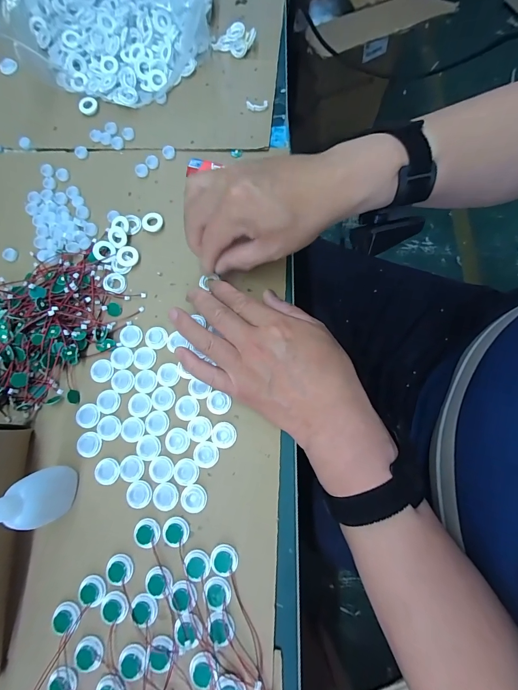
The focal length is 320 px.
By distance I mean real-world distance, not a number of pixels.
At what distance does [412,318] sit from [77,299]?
1.397 feet

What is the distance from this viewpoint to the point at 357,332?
1.575 feet

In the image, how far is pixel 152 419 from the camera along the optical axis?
0.998 ft

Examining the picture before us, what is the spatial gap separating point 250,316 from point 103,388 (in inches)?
6.58

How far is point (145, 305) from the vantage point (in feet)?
1.093

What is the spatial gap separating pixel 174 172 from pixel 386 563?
16.75 inches

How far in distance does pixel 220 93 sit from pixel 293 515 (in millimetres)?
476

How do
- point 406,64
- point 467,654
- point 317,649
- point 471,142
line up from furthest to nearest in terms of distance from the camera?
1. point 406,64
2. point 317,649
3. point 471,142
4. point 467,654

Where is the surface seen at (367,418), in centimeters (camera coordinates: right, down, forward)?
(8.6, 5.8, 26.3)

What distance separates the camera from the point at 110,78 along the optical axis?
1.264 feet

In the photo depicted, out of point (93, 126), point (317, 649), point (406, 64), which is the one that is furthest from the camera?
point (406, 64)

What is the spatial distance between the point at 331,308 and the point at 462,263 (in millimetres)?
844

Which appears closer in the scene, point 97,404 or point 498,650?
point 498,650

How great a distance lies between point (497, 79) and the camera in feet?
4.367

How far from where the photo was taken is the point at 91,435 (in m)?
0.301

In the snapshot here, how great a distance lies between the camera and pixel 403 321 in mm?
467

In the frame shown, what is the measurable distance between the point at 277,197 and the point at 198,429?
0.697 feet

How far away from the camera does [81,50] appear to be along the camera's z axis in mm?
396

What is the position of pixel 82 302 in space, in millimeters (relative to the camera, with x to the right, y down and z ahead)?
(-183, -44, 324)

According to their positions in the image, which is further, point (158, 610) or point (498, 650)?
point (158, 610)

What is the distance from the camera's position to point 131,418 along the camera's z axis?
0.305m

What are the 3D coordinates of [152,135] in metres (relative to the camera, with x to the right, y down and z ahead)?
(-0.126, -0.248, 0.373)

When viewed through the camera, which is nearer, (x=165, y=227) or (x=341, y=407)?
(x=341, y=407)
